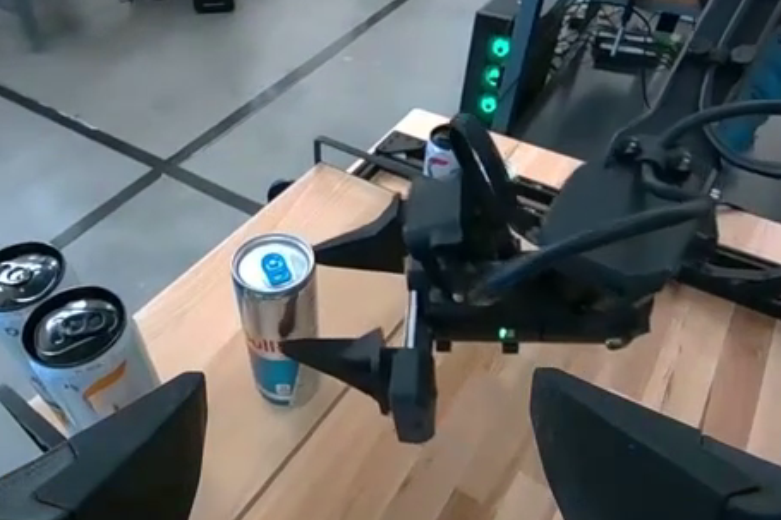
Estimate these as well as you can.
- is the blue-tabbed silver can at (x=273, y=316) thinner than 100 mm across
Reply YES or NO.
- YES
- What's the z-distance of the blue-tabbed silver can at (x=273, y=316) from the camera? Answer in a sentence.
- The blue-tabbed silver can at (x=273, y=316) appears at a camera distance of 34.0 cm.
